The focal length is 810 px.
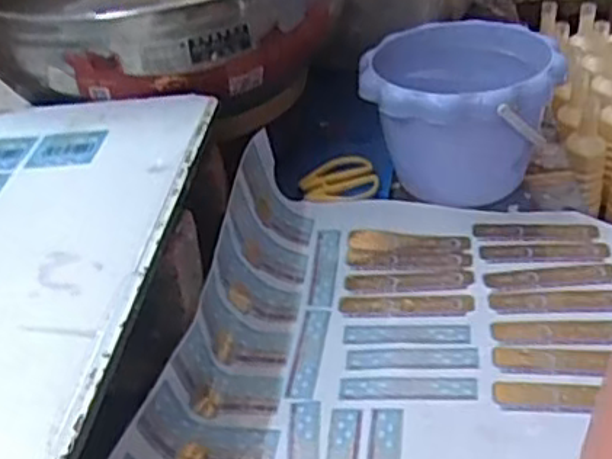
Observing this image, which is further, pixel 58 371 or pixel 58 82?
pixel 58 82

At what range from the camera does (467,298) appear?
1.863 feet

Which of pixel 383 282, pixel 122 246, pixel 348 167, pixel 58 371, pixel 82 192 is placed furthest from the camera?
pixel 348 167

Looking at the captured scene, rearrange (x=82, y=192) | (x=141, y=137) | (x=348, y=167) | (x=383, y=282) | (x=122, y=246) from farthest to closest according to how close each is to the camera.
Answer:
(x=348, y=167) > (x=383, y=282) > (x=141, y=137) > (x=82, y=192) > (x=122, y=246)

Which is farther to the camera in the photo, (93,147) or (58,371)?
(93,147)

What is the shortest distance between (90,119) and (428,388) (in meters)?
0.29

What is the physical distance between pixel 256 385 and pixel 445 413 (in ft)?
0.40

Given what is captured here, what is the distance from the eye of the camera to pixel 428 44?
0.70 m

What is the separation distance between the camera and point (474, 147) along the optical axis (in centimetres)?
61.1

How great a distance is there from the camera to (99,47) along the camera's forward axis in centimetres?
54.4

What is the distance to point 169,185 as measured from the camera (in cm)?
47.0

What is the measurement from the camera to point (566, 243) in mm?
607

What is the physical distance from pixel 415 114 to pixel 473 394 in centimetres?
20.9

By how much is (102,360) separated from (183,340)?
11.9 centimetres

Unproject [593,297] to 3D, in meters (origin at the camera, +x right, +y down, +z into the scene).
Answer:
(0.197, 0.046, 0.553)

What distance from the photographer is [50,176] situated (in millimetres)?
505

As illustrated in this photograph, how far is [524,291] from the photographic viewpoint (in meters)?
0.56

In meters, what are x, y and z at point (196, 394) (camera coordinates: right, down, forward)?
(-0.067, 0.101, 0.497)

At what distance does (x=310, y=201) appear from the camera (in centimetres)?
65.2

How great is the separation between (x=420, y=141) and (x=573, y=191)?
0.14 m

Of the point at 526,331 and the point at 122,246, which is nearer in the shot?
the point at 122,246

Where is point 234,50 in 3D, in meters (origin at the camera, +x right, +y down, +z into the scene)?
(-0.050, -0.126, 0.564)

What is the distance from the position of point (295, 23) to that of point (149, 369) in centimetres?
28.2
